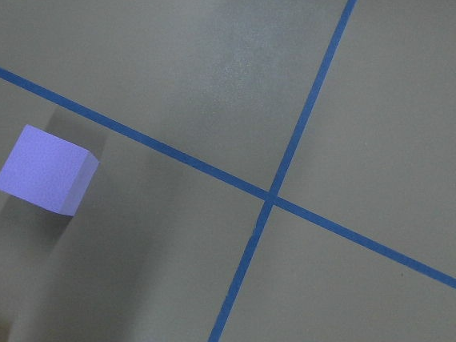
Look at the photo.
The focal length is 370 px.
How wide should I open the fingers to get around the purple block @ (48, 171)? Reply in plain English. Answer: Somewhere near 7.5 cm.
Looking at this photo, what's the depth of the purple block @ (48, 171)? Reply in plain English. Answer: Approximately 32.1 cm.
